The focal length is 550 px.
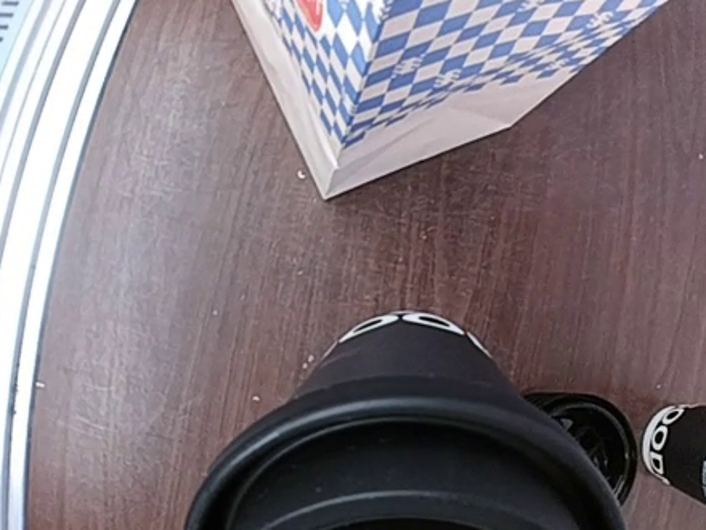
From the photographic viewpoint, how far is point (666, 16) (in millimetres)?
425

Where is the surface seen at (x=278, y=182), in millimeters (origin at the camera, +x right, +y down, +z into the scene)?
(-50, -55, 360)

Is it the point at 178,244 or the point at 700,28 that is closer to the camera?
the point at 178,244

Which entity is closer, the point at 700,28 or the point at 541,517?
the point at 541,517

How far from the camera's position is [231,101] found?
0.362 m

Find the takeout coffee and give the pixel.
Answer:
(411, 437)

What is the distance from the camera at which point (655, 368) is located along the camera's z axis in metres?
0.383

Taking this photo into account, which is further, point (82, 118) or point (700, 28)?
point (700, 28)

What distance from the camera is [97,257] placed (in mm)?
339

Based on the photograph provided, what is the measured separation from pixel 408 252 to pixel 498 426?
287 millimetres

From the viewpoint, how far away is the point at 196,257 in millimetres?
348

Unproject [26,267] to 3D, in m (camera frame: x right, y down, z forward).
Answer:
(-0.226, -0.002, 0.331)

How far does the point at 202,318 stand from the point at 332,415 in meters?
0.279

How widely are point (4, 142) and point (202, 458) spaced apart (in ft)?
0.875

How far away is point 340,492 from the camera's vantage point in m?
0.072

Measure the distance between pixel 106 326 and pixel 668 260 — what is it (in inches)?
16.83

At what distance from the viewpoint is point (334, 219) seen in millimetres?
362

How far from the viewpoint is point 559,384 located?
371 mm
